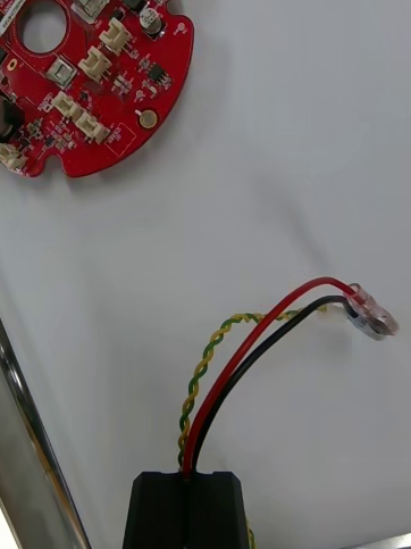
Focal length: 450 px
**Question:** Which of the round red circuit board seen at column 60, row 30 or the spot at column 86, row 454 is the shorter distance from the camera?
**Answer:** the round red circuit board seen at column 60, row 30

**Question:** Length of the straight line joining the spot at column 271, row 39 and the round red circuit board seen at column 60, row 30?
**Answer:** 2.9 in

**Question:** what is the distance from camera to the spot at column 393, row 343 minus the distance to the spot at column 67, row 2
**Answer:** 1.3 in

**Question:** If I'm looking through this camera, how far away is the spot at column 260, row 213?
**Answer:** 6.6 in

